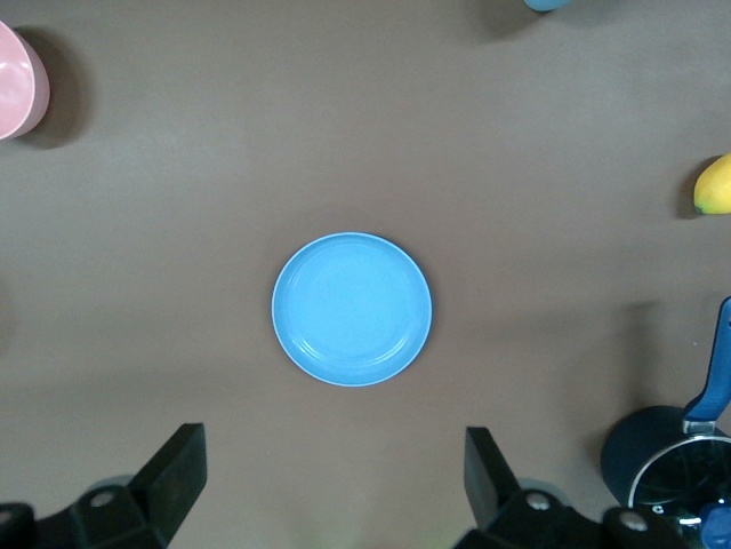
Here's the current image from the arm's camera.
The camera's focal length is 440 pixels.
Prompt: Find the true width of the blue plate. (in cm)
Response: 20.2

